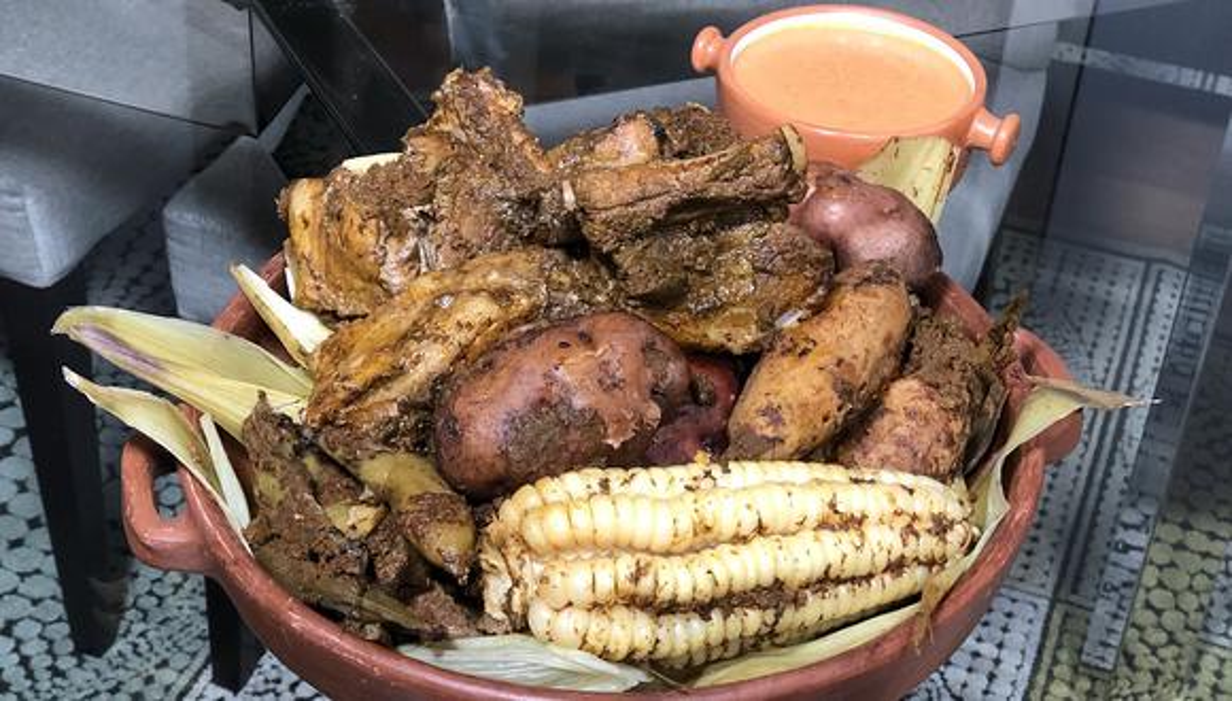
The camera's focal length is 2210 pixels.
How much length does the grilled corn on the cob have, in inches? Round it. 6
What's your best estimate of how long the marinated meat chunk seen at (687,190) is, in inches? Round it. 3
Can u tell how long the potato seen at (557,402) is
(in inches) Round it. 4
